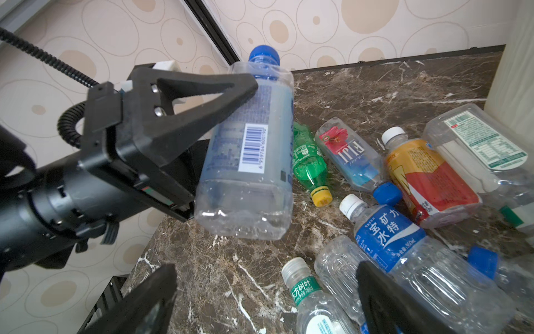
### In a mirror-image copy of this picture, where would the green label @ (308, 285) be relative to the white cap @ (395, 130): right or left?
Right

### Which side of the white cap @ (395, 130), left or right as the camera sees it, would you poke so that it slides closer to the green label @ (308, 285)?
Right

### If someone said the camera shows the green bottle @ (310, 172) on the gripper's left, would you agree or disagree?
Disagree

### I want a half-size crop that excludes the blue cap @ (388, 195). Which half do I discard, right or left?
Right

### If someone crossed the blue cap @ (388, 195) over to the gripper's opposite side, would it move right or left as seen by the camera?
Left

